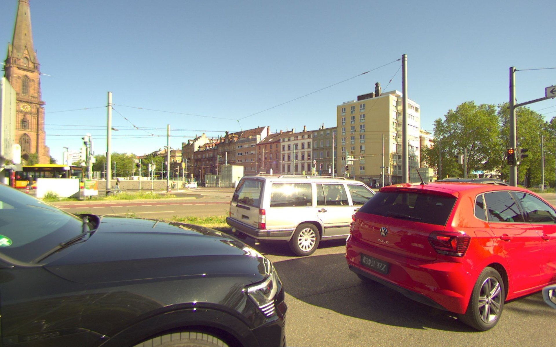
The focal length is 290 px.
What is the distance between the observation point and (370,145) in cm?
7457

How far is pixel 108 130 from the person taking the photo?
64.8 ft

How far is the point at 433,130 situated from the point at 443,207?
264 ft

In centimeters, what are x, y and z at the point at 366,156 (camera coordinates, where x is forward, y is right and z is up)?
(7548, 2291, 488)

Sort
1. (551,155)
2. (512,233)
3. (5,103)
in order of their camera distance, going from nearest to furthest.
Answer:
1. (512,233)
2. (5,103)
3. (551,155)

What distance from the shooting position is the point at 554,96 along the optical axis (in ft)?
44.0

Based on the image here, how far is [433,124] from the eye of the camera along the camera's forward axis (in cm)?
7340

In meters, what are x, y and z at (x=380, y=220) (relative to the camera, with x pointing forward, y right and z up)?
(3.34, 1.17, -0.50)

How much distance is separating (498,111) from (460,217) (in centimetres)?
8385

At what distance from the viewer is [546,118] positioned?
229ft

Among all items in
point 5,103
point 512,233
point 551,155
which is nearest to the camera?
point 512,233

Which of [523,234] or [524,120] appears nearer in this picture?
[523,234]

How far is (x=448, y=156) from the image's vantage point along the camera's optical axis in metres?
68.6

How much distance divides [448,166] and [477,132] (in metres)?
8.66

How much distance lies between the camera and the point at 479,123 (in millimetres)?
60201

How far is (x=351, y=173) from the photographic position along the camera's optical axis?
3103 inches

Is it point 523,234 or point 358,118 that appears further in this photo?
point 358,118

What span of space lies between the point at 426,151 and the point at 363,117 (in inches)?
686

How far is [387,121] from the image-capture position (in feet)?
235

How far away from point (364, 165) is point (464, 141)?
2283cm

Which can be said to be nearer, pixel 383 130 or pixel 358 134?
pixel 383 130

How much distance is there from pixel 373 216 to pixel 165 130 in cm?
3122

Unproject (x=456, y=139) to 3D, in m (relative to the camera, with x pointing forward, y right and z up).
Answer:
(67.80, 41.94, 8.16)
